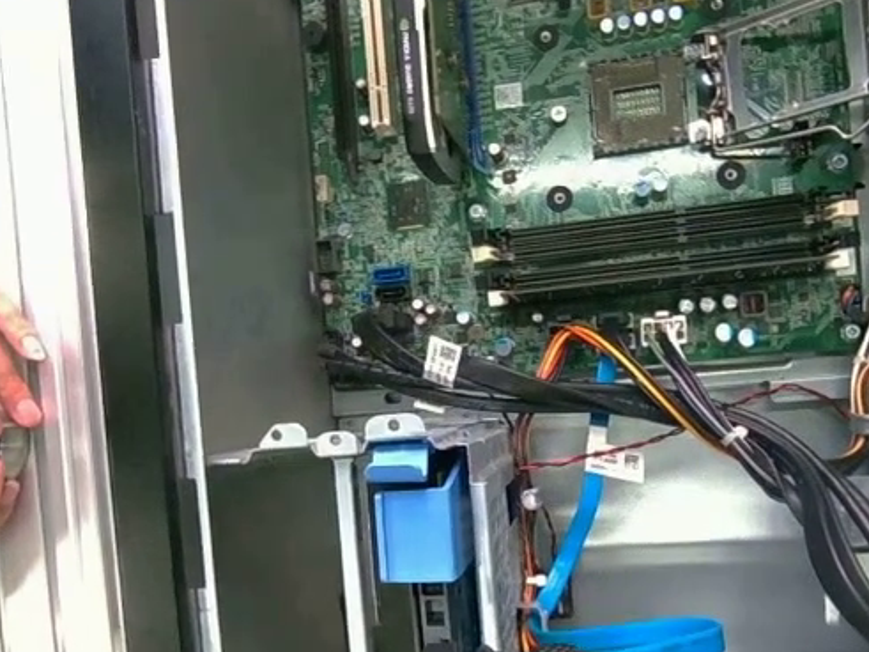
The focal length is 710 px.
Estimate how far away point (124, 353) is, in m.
0.198
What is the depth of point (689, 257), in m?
0.303
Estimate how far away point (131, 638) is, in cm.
20.0
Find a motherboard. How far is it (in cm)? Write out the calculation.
Location: (618, 151)
Edges: (315, 171), (861, 171)
Size in pixels = 861 - 315 = 546 px
Real size ≈ 24.8 cm
Depth = focal length × real size / size in pixels = 710 × 24.8 / 546 = 32.2 cm
